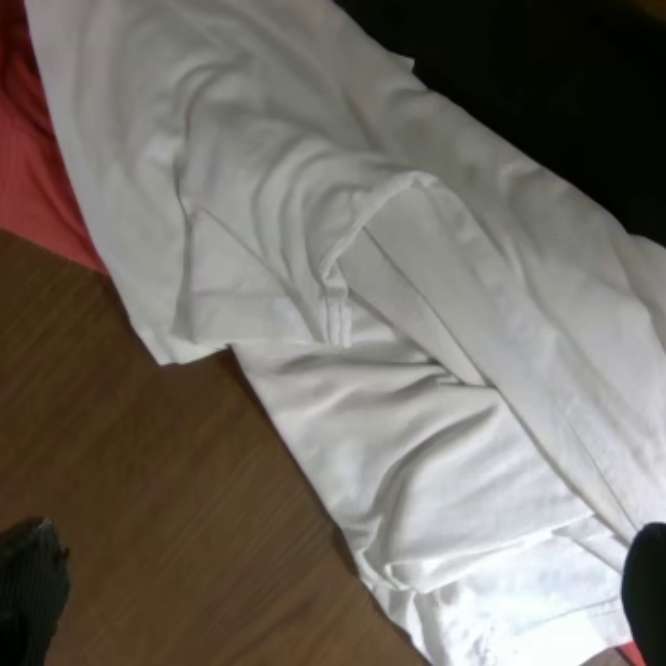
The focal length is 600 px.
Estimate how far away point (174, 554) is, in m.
0.291
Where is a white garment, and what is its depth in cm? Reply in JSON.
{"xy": [528, 400], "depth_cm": 27.9}
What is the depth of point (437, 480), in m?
0.281
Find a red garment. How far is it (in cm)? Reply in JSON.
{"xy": [13, 193], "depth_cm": 28.8}
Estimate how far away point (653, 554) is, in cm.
8.7
